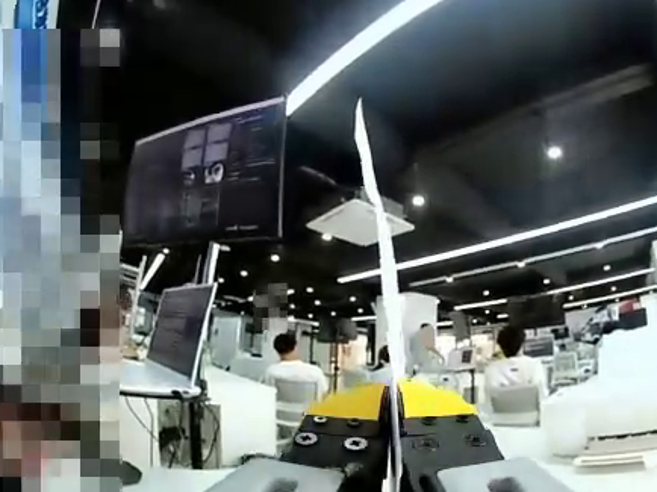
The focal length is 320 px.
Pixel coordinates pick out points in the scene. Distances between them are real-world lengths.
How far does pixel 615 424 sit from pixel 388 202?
309.8cm

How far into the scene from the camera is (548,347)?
234.8 cm

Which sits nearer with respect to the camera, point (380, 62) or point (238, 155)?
point (238, 155)

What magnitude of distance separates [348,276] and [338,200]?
235.4cm

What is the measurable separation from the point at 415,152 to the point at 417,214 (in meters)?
1.095

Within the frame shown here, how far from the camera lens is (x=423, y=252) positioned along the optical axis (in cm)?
468.5

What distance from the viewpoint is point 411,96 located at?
7.419 feet

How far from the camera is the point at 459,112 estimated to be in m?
2.312

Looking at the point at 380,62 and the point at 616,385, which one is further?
the point at 380,62

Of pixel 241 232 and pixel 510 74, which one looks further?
pixel 510 74

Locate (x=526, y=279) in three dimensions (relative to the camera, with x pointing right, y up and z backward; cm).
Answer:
(357.0, -64.0, -499.7)

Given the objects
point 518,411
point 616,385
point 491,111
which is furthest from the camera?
point 491,111

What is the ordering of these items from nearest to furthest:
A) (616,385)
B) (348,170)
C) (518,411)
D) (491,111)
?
(616,385) < (518,411) < (491,111) < (348,170)

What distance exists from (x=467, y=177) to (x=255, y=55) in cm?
236.8

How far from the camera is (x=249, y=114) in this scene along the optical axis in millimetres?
748

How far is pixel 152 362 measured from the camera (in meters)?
0.729

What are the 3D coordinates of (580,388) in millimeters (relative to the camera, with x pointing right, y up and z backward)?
(584, -358, -530)

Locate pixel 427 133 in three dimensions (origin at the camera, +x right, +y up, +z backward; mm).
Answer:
(855, 1004, -2612)

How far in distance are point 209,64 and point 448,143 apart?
7.248ft

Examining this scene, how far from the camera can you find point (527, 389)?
66.93 inches

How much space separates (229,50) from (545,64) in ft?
7.823

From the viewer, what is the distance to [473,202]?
11.112 feet

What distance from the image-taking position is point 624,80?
1.417 m
